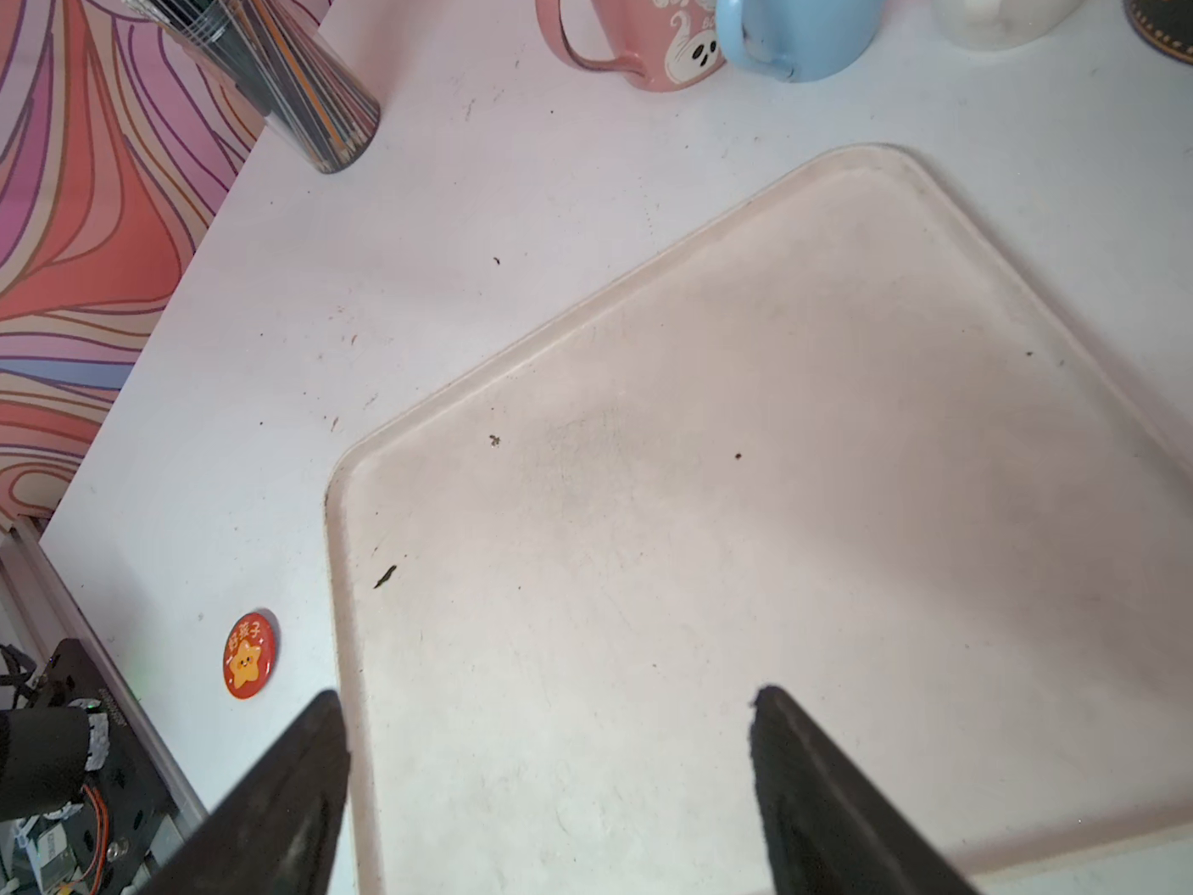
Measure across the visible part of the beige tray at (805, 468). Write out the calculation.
Actual size ≈ 39.7 cm
Opposite edges: (333, 576), (1187, 479)
Apparent size = √((1187 - 333)² + (576 - 479)²) = 859 px
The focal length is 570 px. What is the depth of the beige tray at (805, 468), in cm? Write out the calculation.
Distance from the camera = focal length · actual size / apparent size = 570 · 39.7 / 859 = 26.3 cm
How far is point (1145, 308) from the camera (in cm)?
22.0
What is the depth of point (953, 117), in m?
0.279
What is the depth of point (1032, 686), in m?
0.198
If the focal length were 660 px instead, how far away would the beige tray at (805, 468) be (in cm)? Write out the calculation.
Distance from the camera = focal length · actual size / apparent size = 660 · 39.7 / 859 = 30.5 cm
